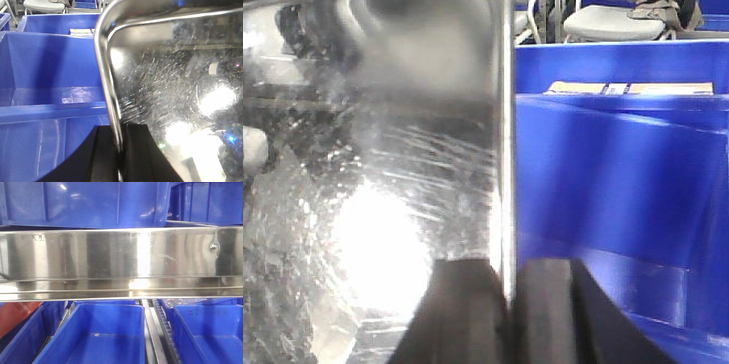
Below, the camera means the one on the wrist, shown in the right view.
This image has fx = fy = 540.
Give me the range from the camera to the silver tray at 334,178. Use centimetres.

around 20.9 centimetres

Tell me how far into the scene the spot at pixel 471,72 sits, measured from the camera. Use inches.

around 7.1 inches

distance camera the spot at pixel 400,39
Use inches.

around 7.6 inches

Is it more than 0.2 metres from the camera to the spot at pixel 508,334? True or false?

false

